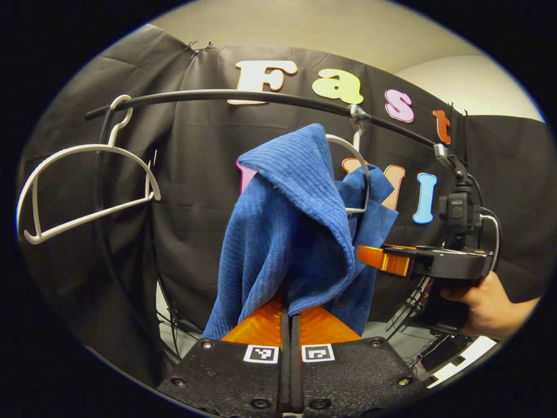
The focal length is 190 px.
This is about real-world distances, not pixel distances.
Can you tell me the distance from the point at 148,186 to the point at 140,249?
412 mm

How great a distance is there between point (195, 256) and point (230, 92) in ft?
2.21

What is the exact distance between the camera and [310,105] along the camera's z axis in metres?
0.21

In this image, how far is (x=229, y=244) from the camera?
12.2 cm

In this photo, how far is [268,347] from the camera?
0.06 metres

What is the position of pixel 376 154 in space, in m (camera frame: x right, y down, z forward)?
(0.395, -0.258, 0.650)

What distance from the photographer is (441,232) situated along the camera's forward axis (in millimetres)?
761

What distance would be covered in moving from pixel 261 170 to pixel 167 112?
0.73 meters

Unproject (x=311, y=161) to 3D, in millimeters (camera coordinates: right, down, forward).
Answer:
(22, -36, 118)

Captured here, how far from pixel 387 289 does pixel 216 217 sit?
3.162ft

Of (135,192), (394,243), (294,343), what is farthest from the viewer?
(394,243)

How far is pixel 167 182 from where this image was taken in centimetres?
61.1

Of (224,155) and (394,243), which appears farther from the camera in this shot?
(394,243)

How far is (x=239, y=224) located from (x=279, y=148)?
6.3 cm

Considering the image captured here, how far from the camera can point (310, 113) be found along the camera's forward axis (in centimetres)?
62.5

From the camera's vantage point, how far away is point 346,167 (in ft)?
2.10

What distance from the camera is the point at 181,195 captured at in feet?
2.06

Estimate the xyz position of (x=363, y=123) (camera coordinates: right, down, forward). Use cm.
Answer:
(12.9, -15.1, 23.7)

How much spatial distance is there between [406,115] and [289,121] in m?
0.60

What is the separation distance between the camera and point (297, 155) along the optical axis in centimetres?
11.7

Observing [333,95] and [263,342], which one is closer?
[263,342]

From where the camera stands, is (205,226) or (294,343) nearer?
(294,343)

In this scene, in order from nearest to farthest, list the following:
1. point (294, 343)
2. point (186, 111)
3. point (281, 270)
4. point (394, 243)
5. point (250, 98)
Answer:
point (294, 343) → point (281, 270) → point (250, 98) → point (186, 111) → point (394, 243)
